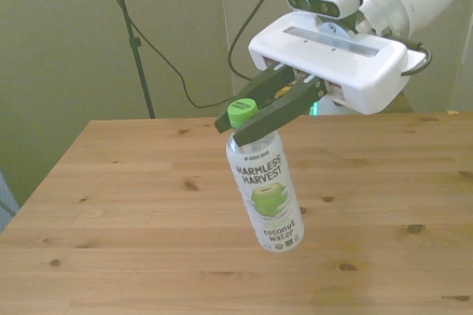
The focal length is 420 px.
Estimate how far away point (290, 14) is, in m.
0.507
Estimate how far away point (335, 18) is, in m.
0.450
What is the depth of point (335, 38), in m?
0.448
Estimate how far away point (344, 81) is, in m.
0.387
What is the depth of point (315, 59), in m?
0.429
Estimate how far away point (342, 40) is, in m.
0.441
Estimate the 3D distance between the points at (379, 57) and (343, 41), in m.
0.061
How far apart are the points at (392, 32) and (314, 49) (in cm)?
8.4
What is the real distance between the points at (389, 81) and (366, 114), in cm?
3.6
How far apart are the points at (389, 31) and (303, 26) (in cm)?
10.2
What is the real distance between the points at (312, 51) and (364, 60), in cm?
6.7
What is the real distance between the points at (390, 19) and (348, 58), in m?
0.072
